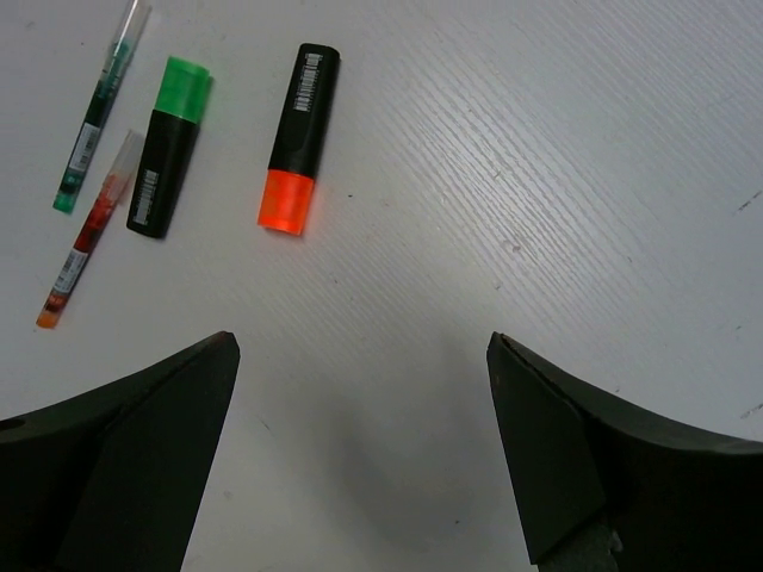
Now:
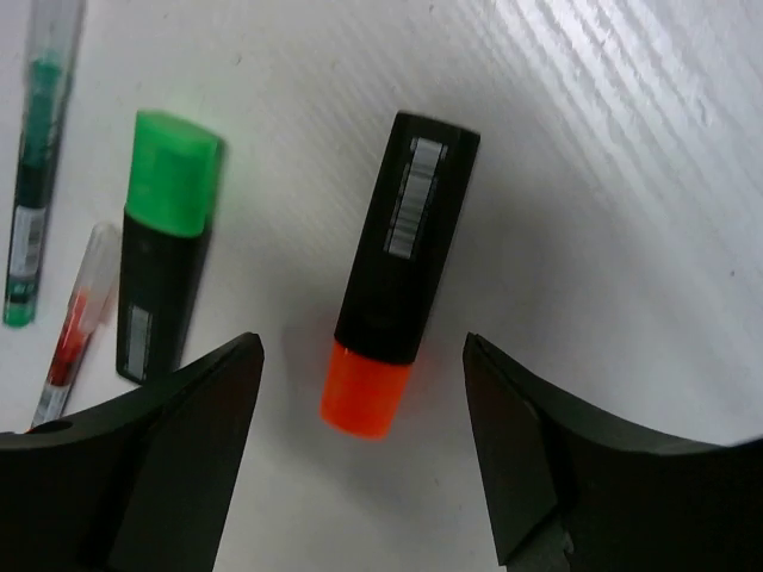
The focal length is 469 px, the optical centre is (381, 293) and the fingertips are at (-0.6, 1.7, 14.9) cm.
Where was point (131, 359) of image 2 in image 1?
[139, 212]
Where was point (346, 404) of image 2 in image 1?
[273, 209]
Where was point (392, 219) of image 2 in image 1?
[297, 93]
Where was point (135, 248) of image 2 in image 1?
[157, 128]
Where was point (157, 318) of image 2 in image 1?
[162, 177]
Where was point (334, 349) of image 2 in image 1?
[267, 176]
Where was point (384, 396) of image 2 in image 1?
[298, 198]
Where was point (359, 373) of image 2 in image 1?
[280, 184]
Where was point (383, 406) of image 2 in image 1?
[297, 206]
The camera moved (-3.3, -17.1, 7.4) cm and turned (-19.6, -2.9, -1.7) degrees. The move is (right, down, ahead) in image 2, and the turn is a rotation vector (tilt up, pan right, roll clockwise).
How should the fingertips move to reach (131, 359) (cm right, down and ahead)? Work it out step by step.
Same point in image 1: (139, 212)
Lens distortion: small
Without the rotation = (139, 212) rotated by (19.6, 2.9, 1.7) degrees = (144, 26)
Shift in y = 26 - 359 = -333 px
Pixels from centre = 26 - 293 = -267 px
Depth = (focal length * move down - pixels from centre * move ahead) / shift = (469 * (-17.1) - (-267) * 7.4) / (-333) = (-8019.9 - (-1975.8)) / (-333) = -6044.1 / (-333) = 18.2 cm
Right of the camera: about -9.9 cm
Down from the camera: about 2.6 cm
From the fingertips = (right, down, depth) - fingertips = (-9.9, 2.6, 18.2) - (-0.6, 1.7, 14.9) = (-9.3, 0.9, 3.3) cm
Between the fingers? no
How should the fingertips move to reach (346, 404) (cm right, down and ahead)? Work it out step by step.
Same point in image 1: (273, 209)
Lens distortion: small
Without the rotation = (273, 209) rotated by (19.6, 2.9, 1.7) degrees = (291, 24)
Shift in y = 24 - 404 = -380 px
Pixels from centre = 24 - 293 = -269 px
Depth = (focal length * move down - pixels from centre * move ahead) / shift = (469 * (-17.1) - (-269) * 7.4) / (-380) = (-8019.9 - (-1990.6)) / (-380) = -6029.3 / (-380) = 15.9 cm
Right of the camera = (x - centre x) * depth / focal length = (346 - 381) * 15.9 / 469 = -1.2 cm
Down from the camera = (y - centre y) * depth / focal length = (404 - 293) * 15.9 / 469 = 3.8 cm
From the fingertips = (right, down, depth) - fingertips = (-1.2, 3.8, 15.9) - (-0.6, 1.7, 14.9) = (-0.6, 2.1, 1.0) cm
Between the fingers? no
